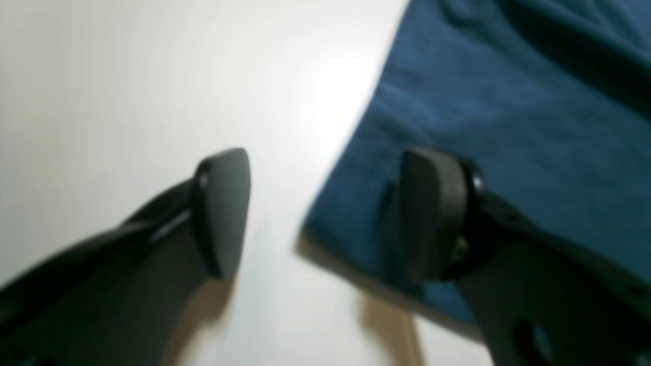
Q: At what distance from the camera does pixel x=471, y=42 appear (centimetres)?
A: about 17.0 cm
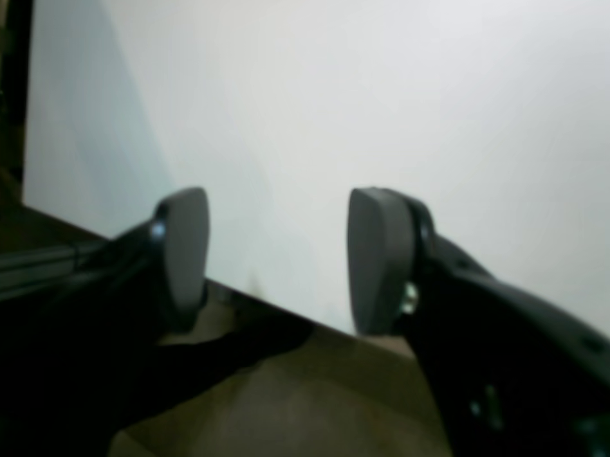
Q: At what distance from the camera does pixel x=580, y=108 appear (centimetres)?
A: about 12.5 cm
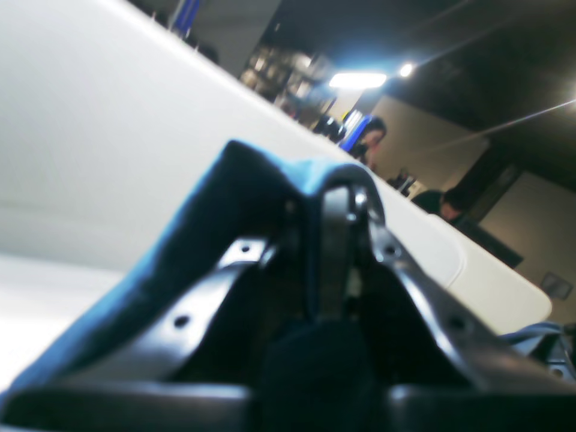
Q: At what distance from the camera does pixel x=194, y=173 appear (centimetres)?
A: about 64.7 cm
